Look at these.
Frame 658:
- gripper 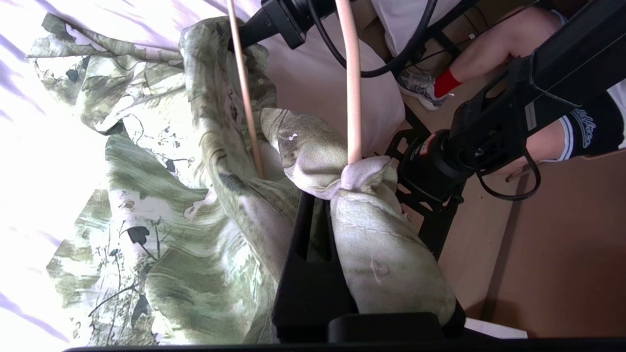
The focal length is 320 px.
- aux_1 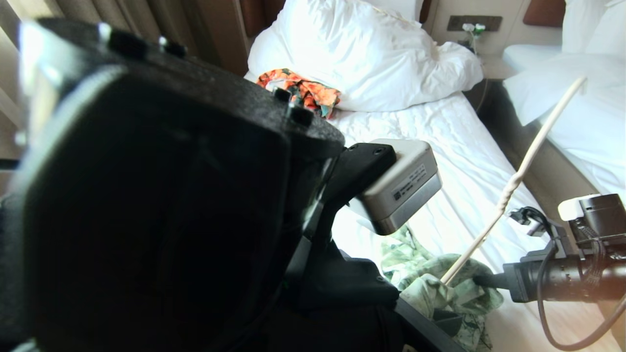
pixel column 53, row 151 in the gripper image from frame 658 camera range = 331 millimetres
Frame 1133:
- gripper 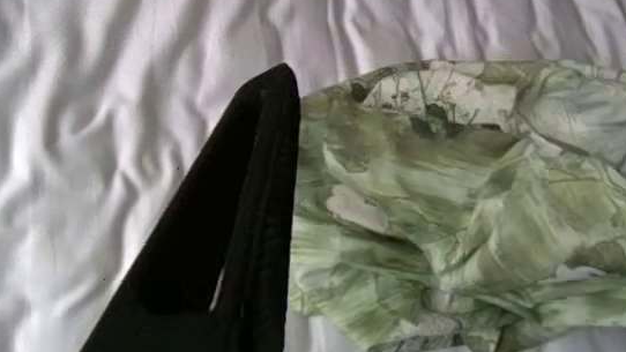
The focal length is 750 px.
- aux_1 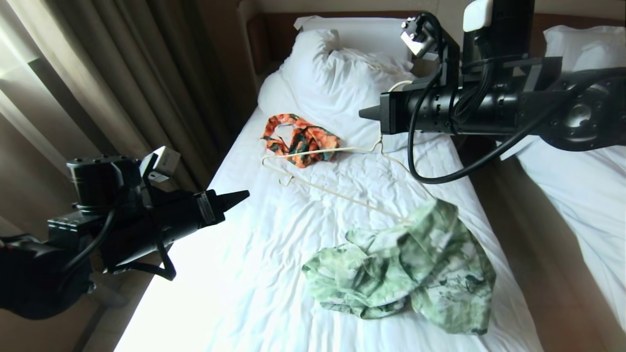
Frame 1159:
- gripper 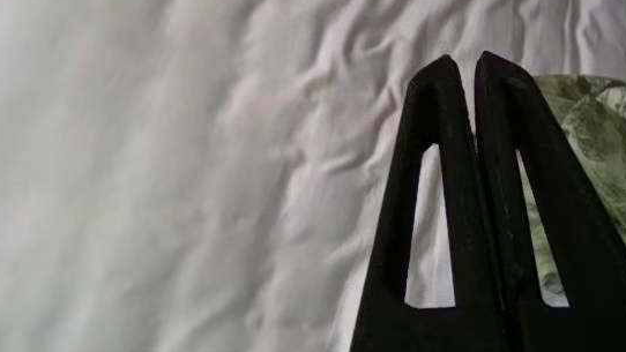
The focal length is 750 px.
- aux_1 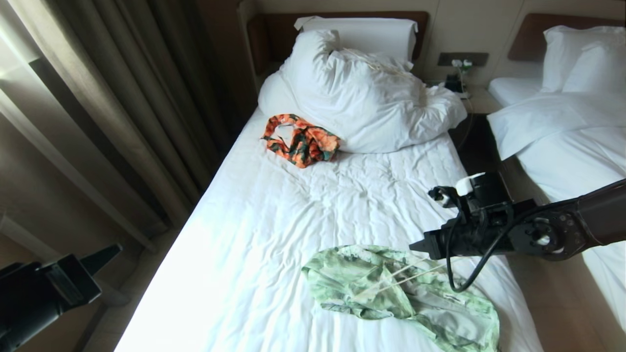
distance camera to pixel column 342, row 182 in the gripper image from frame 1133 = 518 millimetres
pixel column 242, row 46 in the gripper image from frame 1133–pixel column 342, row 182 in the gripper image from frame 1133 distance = 133 millimetres
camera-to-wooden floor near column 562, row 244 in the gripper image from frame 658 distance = 1518 millimetres
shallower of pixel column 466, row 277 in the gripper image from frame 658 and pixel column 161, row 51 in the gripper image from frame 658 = pixel column 161, row 51 in the gripper image from frame 658
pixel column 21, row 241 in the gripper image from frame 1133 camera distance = 482 millimetres
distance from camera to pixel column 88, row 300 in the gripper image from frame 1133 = 490 millimetres
